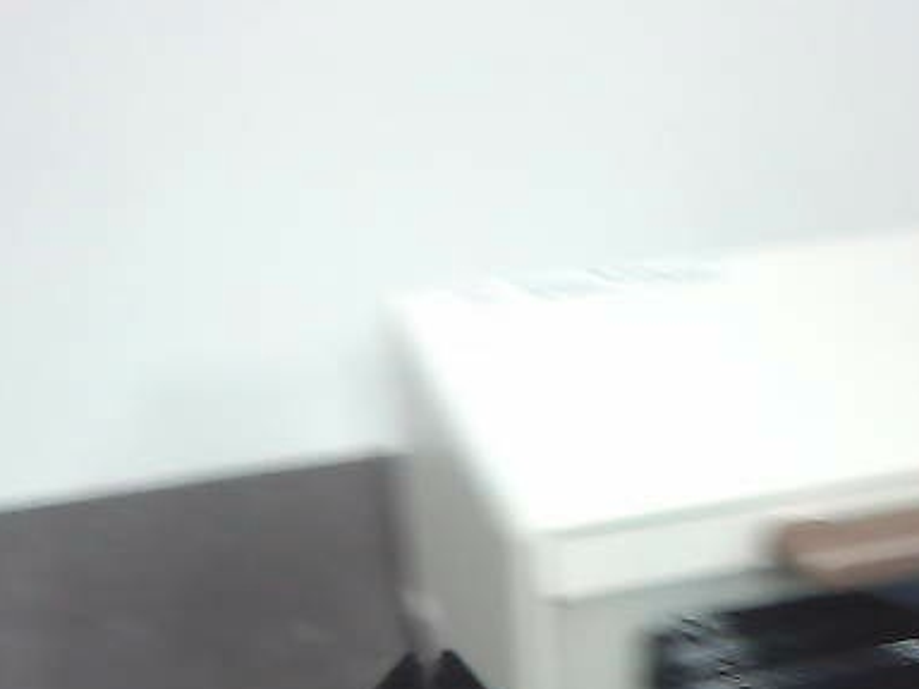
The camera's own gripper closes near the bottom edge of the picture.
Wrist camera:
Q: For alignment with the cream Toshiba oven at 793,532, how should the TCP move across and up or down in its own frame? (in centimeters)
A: right by 11.3 cm / down by 8.3 cm
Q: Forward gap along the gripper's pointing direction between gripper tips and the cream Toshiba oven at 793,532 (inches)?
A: approx. 8.1 in
